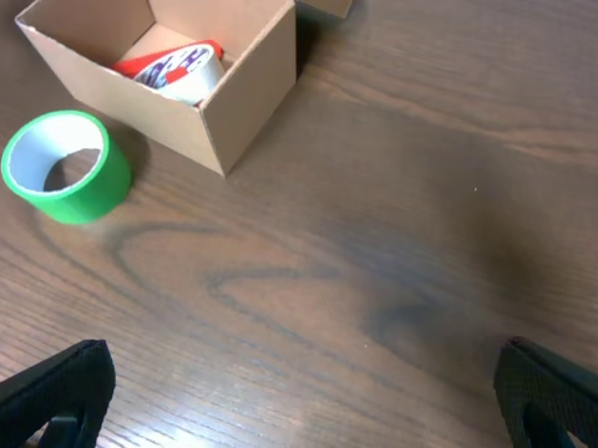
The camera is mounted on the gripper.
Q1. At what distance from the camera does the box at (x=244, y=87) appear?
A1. Maybe 13.0 inches.

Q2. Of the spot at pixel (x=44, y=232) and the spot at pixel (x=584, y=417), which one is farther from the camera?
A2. I'd go with the spot at pixel (x=44, y=232).

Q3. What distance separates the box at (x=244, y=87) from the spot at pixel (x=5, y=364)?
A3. Approximately 11.4 inches.

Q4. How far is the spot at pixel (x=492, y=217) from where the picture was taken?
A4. Looks like 14.2 inches.

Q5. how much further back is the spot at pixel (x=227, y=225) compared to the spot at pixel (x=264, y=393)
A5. 2.2 inches farther.

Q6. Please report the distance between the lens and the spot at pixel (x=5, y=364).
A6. That's 12.5 inches.

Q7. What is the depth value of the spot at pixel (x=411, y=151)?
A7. 15.4 inches or so.

